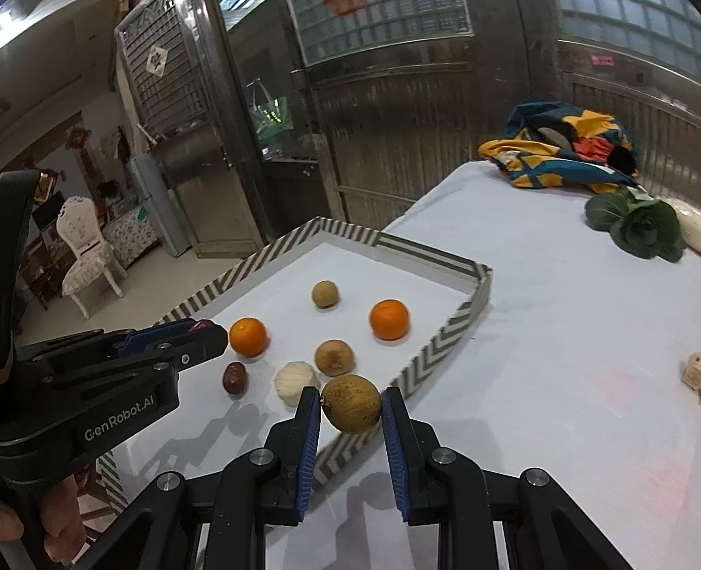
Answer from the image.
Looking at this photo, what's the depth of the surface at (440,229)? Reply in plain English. The z-distance from the camera to the surface at (440,229) is 0.377 meters.
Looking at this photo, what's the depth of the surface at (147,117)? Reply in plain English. The z-distance from the camera to the surface at (147,117) is 1.601 meters.
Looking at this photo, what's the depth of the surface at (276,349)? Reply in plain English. The z-distance from the camera to the surface at (276,349) is 0.260 meters.
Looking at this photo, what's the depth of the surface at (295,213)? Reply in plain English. The z-distance from the camera to the surface at (295,213) is 1.851 meters.
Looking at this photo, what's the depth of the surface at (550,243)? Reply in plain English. The z-distance from the camera to the surface at (550,243) is 0.313 meters.
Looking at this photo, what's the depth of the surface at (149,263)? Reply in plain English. The z-distance from the camera to the surface at (149,263) is 2.607 meters.
